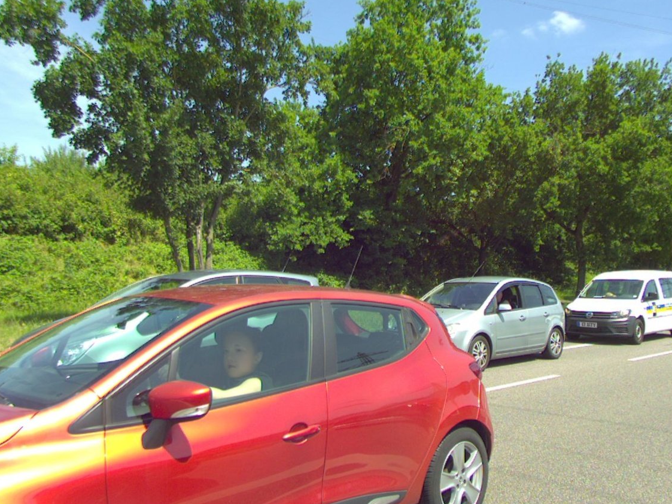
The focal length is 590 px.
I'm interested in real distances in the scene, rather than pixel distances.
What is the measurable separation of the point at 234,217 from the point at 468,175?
34.9ft

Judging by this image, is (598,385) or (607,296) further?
(607,296)

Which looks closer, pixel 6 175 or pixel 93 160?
pixel 93 160

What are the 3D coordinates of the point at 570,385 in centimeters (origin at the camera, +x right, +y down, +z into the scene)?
(332, 183, 856)

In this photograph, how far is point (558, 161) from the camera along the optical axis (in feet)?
75.8

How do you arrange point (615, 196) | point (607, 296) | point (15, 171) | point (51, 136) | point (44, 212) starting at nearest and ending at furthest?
point (51, 136) < point (607, 296) < point (44, 212) < point (15, 171) < point (615, 196)

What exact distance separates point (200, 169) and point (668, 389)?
10124 millimetres

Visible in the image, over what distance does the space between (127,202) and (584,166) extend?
57.2ft

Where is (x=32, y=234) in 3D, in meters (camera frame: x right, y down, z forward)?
(-10.74, -0.60, 20.48)

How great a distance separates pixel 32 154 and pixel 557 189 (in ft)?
69.6

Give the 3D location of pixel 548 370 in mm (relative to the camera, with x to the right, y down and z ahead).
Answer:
(3502, 1899, 9973)

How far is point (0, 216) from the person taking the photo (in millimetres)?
20013

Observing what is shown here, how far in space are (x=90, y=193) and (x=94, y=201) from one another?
1.47 ft

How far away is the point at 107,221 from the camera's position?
73.5 feet

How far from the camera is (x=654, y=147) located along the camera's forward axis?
79.9ft

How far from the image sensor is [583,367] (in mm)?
10213

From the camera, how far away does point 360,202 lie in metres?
27.7

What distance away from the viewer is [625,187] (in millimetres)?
25684

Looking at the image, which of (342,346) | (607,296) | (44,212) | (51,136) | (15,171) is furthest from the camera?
(15,171)

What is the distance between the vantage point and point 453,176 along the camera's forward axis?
26115mm

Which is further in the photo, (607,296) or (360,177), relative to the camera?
(360,177)

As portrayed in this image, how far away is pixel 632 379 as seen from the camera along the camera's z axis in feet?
29.6

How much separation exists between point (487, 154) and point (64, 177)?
17.6 m
